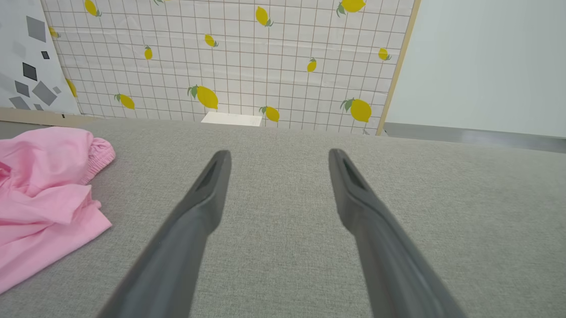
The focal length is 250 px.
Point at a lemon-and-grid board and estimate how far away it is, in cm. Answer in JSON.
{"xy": [186, 43], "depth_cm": 85.2}
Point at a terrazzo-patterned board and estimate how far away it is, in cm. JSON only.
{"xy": [0, 42], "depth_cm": 90.6}
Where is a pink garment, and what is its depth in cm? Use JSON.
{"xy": [24, 216], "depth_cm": 20.1}
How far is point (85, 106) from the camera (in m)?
1.040
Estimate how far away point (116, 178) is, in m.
0.308
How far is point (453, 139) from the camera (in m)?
1.091
